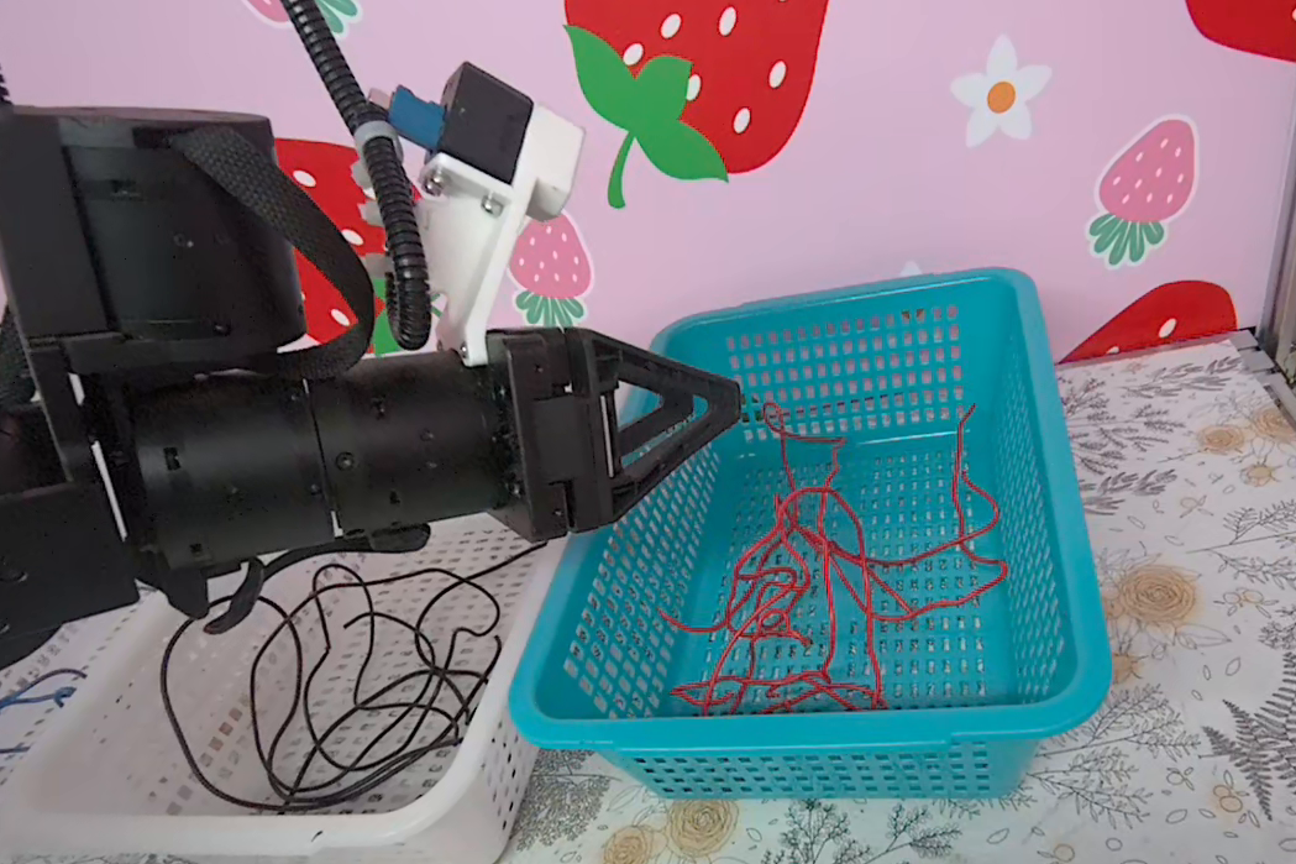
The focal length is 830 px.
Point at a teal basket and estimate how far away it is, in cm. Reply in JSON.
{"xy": [874, 362], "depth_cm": 59.3}
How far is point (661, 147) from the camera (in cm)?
58.9
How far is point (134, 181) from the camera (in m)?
0.21
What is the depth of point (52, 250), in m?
0.21
